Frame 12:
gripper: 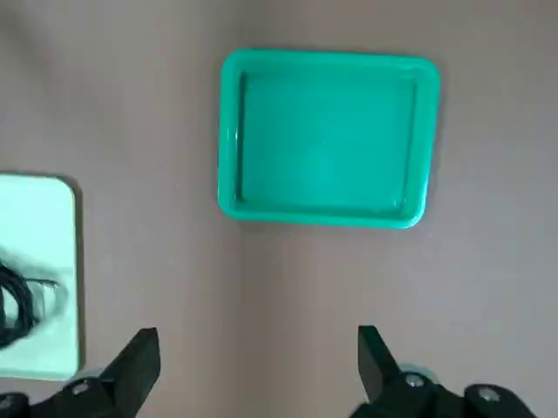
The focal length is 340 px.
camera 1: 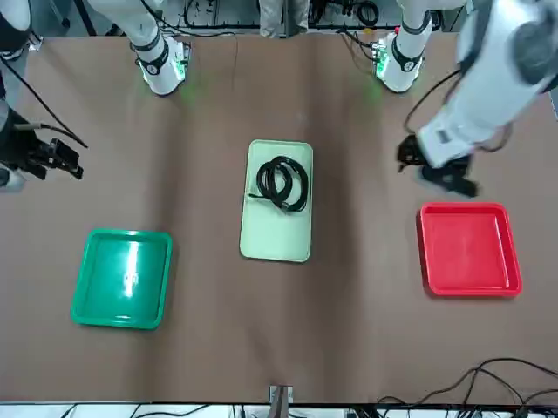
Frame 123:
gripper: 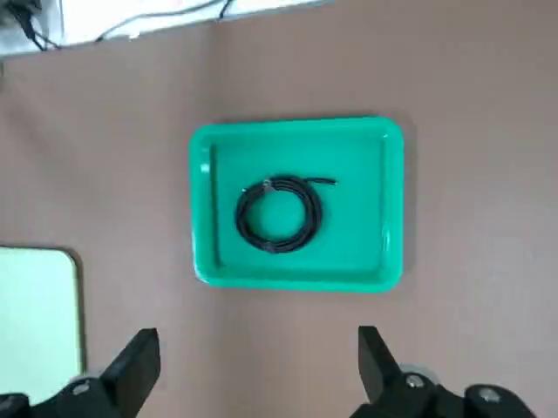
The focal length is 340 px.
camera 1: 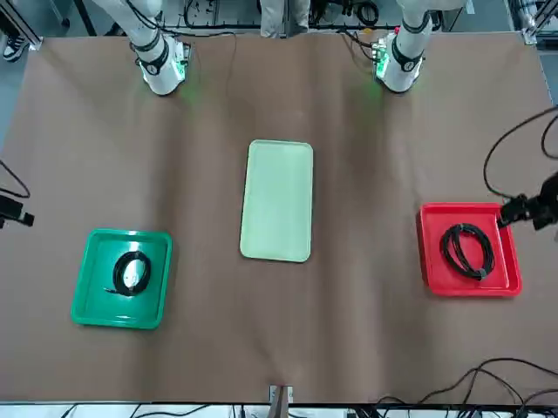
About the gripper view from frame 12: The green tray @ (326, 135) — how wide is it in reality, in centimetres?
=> Around 33.8 cm.
